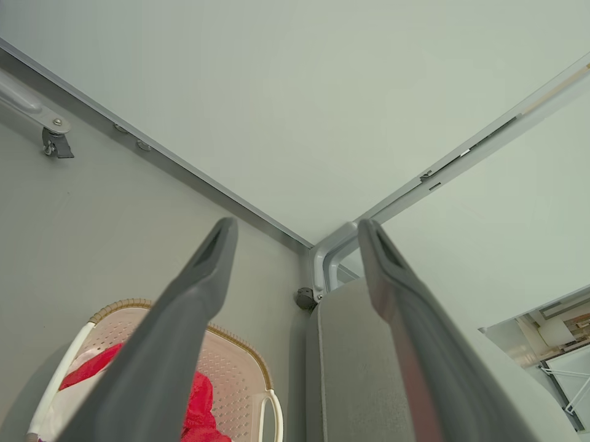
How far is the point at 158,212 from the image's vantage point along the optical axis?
2.334ft

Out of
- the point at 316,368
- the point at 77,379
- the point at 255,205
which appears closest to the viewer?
the point at 77,379

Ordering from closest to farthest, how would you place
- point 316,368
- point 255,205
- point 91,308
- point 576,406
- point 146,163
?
point 91,308 → point 316,368 → point 146,163 → point 255,205 → point 576,406

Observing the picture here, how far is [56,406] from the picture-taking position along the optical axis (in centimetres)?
36.4

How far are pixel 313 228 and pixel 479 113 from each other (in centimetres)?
52.7

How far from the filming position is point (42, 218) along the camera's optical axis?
51.4cm

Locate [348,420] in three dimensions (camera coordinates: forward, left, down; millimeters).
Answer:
(537, -94, 354)

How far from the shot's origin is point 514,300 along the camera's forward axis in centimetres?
125.3

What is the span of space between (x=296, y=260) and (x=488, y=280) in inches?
29.47

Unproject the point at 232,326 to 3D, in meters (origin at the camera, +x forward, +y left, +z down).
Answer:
(0.682, 0.141, 0.240)

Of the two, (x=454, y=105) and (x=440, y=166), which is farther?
(x=440, y=166)

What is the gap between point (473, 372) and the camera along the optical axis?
0.194 feet

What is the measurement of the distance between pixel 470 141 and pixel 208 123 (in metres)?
0.652

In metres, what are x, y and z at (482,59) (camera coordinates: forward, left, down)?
(0.623, -0.398, -0.343)

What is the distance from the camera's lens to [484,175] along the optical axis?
32.53 inches

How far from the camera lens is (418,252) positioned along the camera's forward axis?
102.8 centimetres

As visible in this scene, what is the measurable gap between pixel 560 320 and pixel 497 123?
175.06 inches

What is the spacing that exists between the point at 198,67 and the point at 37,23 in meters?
0.313

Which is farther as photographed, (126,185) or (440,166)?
(440,166)

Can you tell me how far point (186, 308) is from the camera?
0.075 meters

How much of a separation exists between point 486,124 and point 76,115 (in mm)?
996

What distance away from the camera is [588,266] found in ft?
3.655

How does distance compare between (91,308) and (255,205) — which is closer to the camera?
(91,308)
